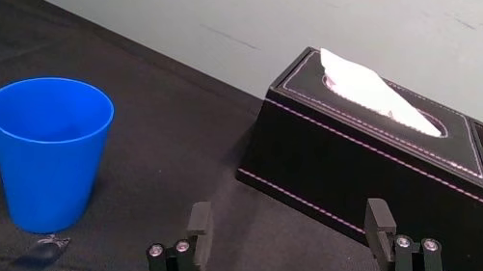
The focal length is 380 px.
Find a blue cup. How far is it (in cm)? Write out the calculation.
Location: (50, 122)
Edges: (43, 78), (75, 221)
Span in pixels = √((75 - 43)² + (221 - 78)²) = 147 px
True span ≈ 9.3 cm
Depth = focal length × true span / span in pixels = 380 × 9.3 / 147 = 24.0 cm
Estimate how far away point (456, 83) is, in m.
0.63
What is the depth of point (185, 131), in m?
0.37
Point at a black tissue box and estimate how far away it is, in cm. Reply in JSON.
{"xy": [474, 188], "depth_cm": 26.1}
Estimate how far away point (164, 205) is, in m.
0.28
